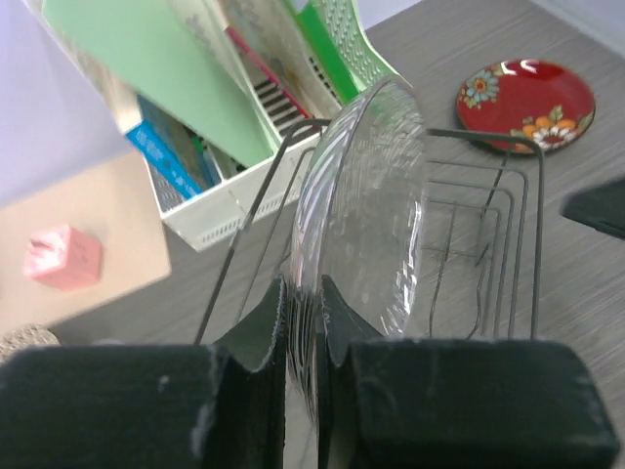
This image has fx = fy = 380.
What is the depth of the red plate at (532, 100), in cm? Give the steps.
Physical size ~ 16.0 cm
Opposite edges: (464, 83), (592, 119)
Apparent size = sqrt((592 - 464)**2 + (119 - 83)**2) = 133 px
Depth = focal length * physical size / apparent size = 380 * 16.0 / 133 = 45.7 cm
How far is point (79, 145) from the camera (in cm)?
58.8
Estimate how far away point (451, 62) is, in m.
0.560
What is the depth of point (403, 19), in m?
0.629
